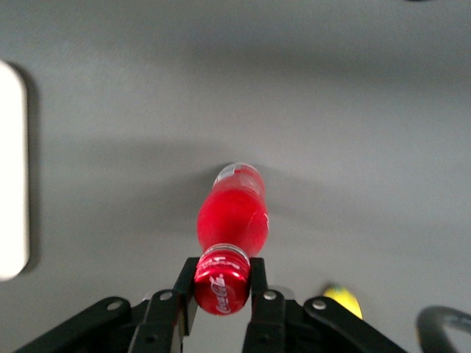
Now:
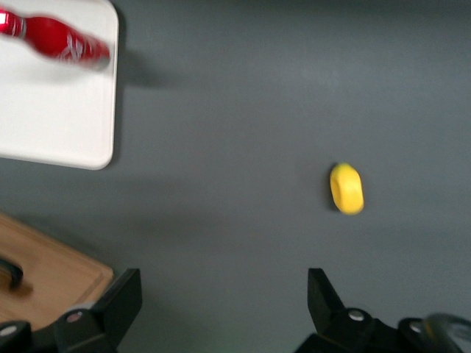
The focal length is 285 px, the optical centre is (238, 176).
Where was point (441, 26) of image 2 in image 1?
out of view
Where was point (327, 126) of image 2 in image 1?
[321, 236]
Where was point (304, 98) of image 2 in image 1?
[289, 199]
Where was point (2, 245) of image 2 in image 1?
out of view
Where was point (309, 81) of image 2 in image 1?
[296, 177]
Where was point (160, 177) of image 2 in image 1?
[93, 292]
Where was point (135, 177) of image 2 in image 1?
[60, 290]
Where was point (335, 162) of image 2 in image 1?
[332, 283]
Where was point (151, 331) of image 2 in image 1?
out of view
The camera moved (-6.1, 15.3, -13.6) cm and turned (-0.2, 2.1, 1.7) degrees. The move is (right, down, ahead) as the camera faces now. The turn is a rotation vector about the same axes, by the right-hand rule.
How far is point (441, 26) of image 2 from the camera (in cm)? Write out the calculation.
Match in image 1: out of view, so can't triangulate
Depth ≈ 44.3 cm
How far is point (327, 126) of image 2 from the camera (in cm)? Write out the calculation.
Match in image 1: (321, 236)
Lens distortion: small
Corrected for the turn = (321, 236) rotated by (0.2, -2.1, -1.7) degrees = (311, 232)
Shift in y = 232 − 126 = 106 px
Pixels from centre = 232 − 176 = 56 px
Depth = (focal length × move down − pixels from centre × move ahead) ÷ shift = (285 × 15.3 − 56 × (-13.6)) ÷ 106 = (4360.5 − (-761.6)) ÷ 106 = 5122.1 ÷ 106 = 48.3 cm
